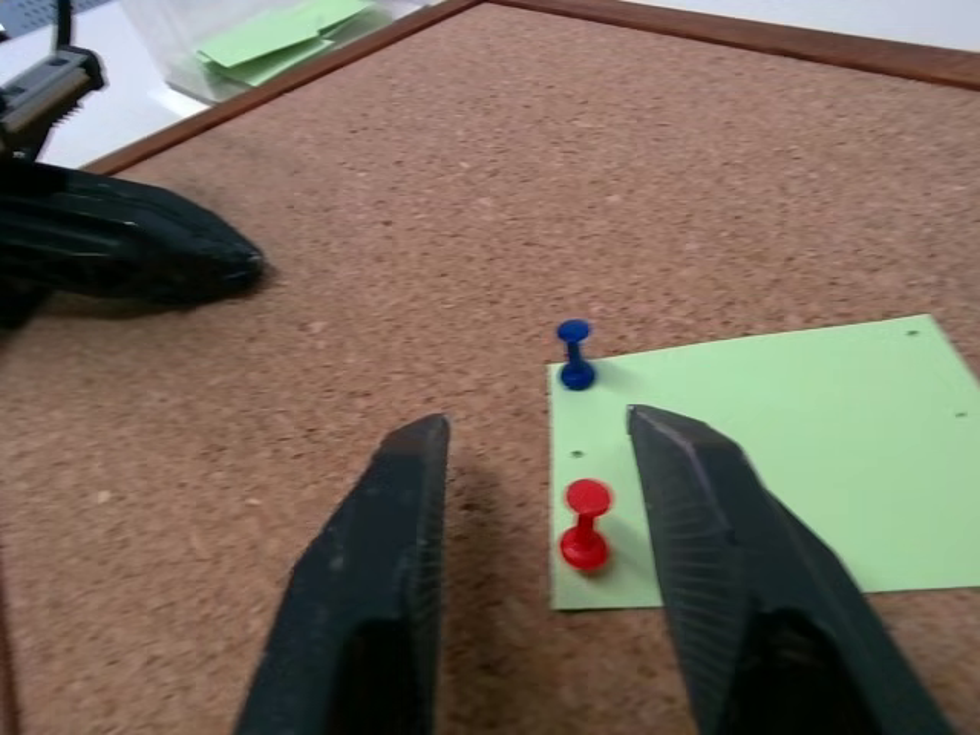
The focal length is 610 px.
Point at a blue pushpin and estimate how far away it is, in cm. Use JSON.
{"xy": [576, 374], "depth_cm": 11.8}
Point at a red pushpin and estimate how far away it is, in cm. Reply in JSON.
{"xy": [584, 544], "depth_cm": 9.1}
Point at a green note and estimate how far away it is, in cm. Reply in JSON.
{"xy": [855, 420], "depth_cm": 10.3}
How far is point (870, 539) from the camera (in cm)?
8.9
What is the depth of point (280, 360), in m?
0.141
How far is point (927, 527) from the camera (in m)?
0.089
